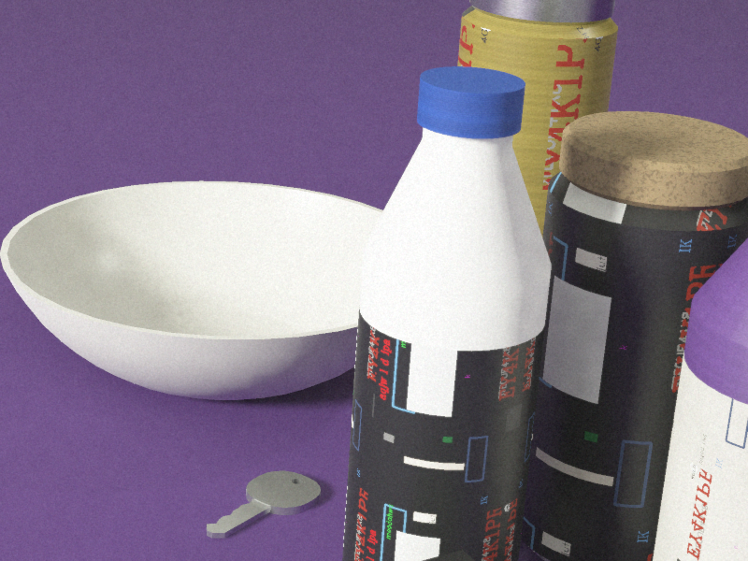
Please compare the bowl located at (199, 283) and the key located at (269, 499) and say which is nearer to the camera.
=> the key
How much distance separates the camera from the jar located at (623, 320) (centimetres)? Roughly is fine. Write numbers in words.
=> fifty centimetres
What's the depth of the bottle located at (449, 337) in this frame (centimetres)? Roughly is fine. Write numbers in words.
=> forty-five centimetres
